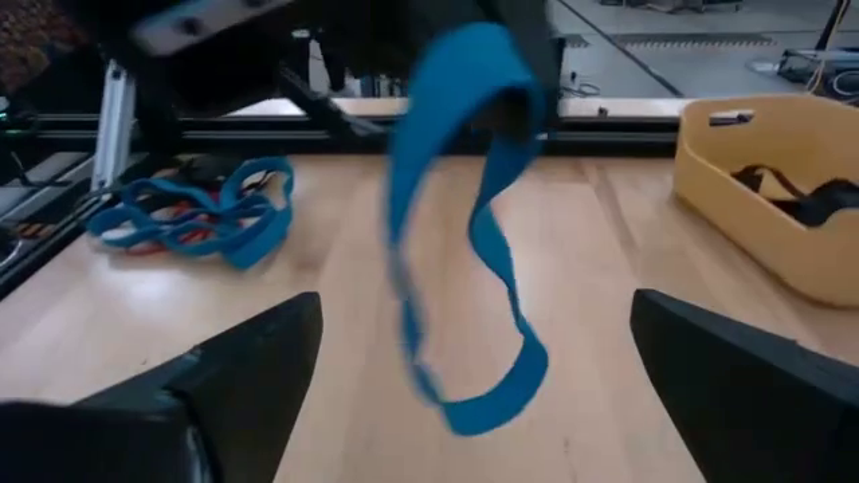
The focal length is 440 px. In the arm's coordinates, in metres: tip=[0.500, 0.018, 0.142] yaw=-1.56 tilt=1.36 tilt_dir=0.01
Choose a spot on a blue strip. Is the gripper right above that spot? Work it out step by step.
Blue strip: at (473, 67)
Going straight down, the gripper lands at: (470, 315)
Error right in the picture ≈ -0.002 m
Error up in the picture ≈ 0.004 m
Picture right, in the arm's axes = (cos(yaw), sin(yaw)) = (cos(-1.56), sin(-1.56)) = (0.011, -1.000)
Picture up, in the arm's axes = (-sin(yaw), cos(yaw)) = (1.000, 0.011)
Move = error right · picture right + error up · picture up = -0.002 · (0.011, -1.000) + 0.004 · (1.000, 0.011) = (0.004, 0.002) m
New position = tip + move = (0.500, 0.018) + (0.004, 0.002) = (0.504, 0.020) m
Length of the move = √(0.004² + 0.002²) = 0.004 m
Lined up (within 0.02 m)? 0.004 < 0.02, so yes
